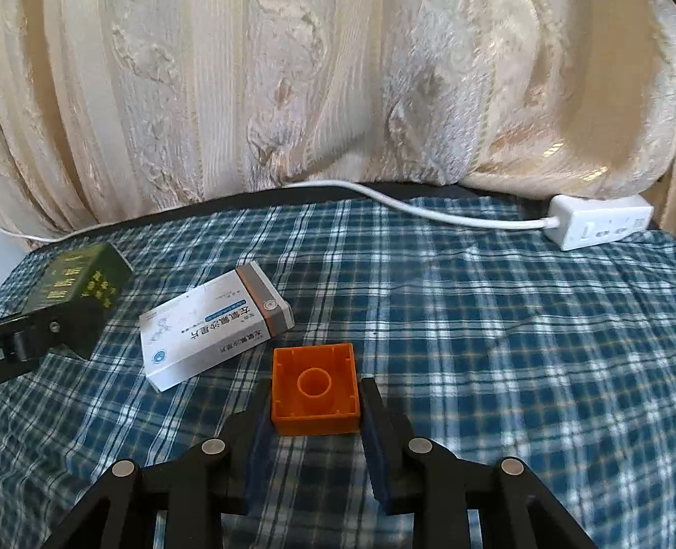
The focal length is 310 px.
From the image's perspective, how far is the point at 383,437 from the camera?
0.075 m

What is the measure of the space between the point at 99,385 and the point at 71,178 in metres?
0.396

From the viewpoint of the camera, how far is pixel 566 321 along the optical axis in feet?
0.570

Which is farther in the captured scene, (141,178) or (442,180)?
(141,178)

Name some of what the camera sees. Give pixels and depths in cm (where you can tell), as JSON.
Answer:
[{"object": "cream patterned curtain", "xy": [318, 78], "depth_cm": 26.8}, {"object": "white medicine box", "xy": [212, 330], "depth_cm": 17.8}, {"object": "white power strip", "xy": [600, 218]}, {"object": "orange hollow square block", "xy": [315, 388], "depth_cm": 10.6}]

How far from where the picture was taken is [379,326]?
0.193 meters

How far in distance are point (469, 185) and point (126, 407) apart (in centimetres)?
36.3

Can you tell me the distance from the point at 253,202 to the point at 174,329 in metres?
0.215

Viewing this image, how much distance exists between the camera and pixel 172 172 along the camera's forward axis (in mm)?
358

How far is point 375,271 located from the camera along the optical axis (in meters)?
0.235

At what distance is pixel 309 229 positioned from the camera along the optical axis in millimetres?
293

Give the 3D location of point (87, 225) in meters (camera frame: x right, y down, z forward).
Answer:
(-0.442, -0.101, 0.418)

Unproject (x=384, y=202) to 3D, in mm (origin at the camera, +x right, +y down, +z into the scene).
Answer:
(47, -73, 306)

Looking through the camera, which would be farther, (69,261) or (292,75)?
(292,75)

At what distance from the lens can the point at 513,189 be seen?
10.86 inches

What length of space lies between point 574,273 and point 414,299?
0.498 feet

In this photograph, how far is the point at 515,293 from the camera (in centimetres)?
20.0

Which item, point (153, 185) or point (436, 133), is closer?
point (436, 133)
